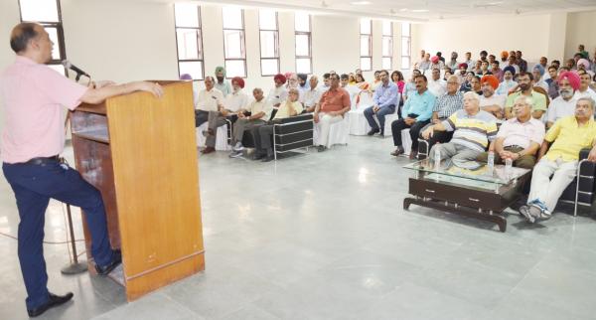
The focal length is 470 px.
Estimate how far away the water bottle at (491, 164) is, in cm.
428.9
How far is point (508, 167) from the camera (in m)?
4.320
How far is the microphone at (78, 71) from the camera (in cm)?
274.1
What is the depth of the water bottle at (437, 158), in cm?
459.0
